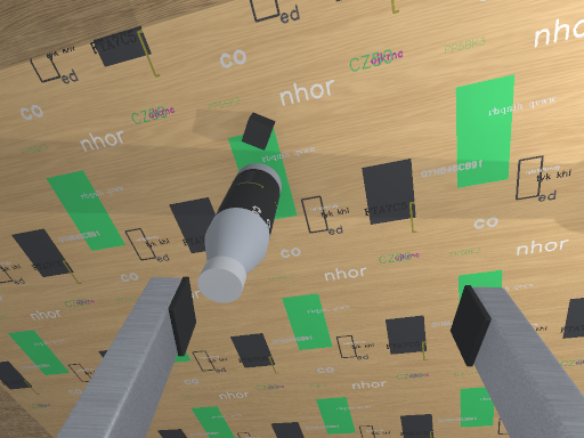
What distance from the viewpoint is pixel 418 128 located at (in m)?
0.326

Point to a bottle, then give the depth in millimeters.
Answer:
(240, 232), 255 millimeters

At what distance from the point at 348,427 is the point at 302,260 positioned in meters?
0.344

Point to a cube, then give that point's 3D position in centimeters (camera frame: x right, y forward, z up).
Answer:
(258, 131), at (-3.0, 31.6, 7.8)

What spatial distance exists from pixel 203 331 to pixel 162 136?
275mm

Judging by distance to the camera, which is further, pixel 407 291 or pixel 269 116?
pixel 407 291

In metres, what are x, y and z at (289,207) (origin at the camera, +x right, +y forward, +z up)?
(-0.003, 0.379, 0.013)

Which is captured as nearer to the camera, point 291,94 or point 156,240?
point 291,94

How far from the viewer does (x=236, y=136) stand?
0.343 m

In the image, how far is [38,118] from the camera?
1.148 ft

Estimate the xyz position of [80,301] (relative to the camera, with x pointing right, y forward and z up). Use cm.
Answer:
(-28.6, 47.8, -11.2)

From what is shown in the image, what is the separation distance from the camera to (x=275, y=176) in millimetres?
352

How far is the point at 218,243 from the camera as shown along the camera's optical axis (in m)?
0.249

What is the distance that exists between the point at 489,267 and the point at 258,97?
1.022ft

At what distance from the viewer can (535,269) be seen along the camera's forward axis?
39.4 cm

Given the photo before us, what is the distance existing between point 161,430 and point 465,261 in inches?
23.10

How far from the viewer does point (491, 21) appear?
0.916ft

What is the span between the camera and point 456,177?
13.66 inches

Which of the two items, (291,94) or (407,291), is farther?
(407,291)
